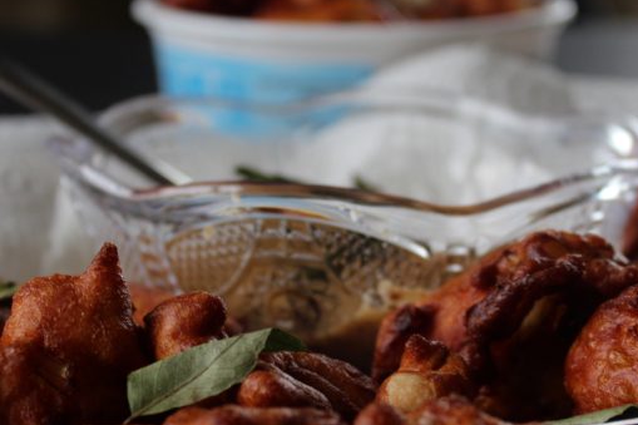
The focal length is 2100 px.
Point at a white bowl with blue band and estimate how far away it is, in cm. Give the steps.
Location: (320, 48)
Opposite edges: (154, 55), (572, 18)
Size in the image = sqrt((572 - 154)**2 + (55 - 18)**2) = 420 px
Physical size ~ 12.3 cm
Distance from the camera = focal length * physical size / size in the image = 2100 * 12.3 / 420 = 61.5 cm
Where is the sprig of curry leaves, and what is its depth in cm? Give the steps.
Location: (202, 371)
Opposite edges: (128, 401), (295, 336)
Size in the image = sqrt((295 - 128)**2 + (401 - 336)**2) = 179 px
Physical size ~ 2.8 cm
Distance from the camera = focal length * physical size / size in the image = 2100 * 2.8 / 179 = 32.8 cm
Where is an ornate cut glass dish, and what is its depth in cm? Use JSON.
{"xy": [342, 199], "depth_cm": 40.3}
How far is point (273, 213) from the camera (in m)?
0.406
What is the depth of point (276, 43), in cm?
60.5
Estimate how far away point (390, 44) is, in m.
0.604
